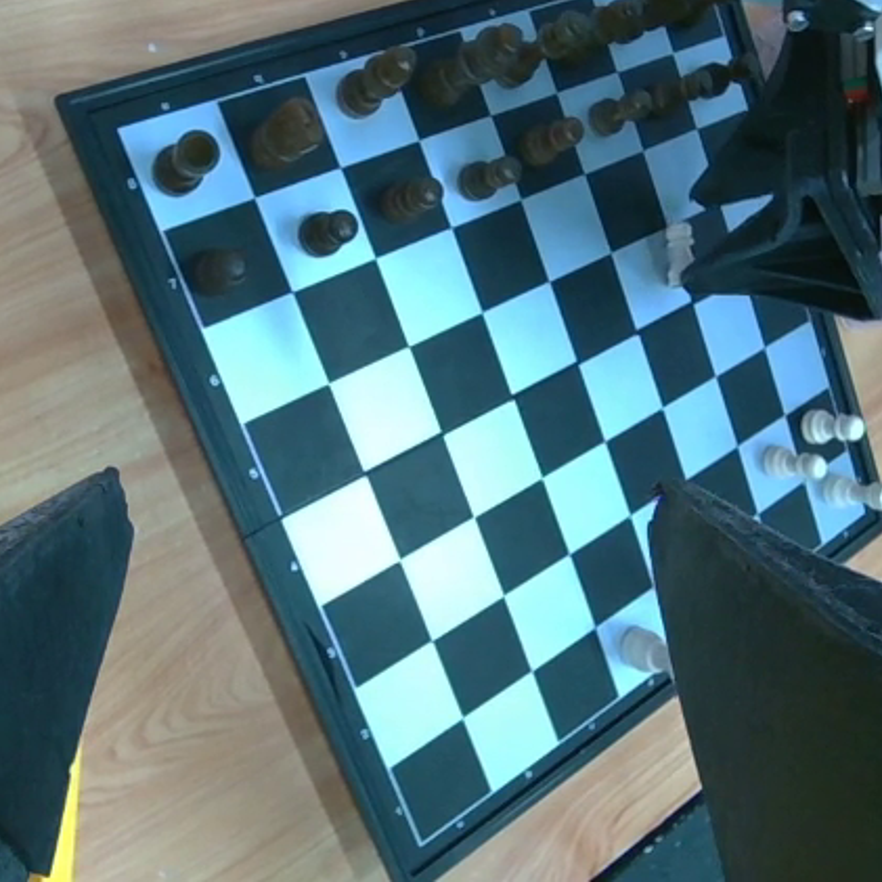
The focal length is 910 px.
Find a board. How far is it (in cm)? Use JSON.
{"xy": [457, 380], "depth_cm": 35.5}
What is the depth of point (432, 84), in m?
0.347
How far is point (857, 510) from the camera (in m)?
0.465
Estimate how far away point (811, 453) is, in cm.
43.0
